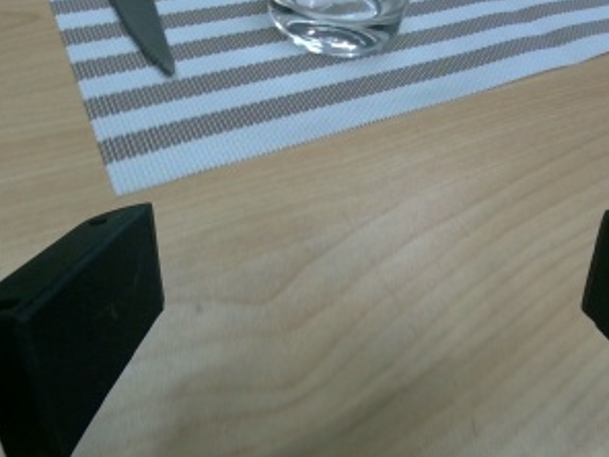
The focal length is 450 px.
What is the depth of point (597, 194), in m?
0.18
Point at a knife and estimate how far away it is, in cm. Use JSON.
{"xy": [153, 48], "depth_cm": 18.4}
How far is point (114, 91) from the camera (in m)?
0.17
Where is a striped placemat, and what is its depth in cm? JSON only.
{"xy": [256, 97], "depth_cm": 18.0}
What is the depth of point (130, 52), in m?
0.18
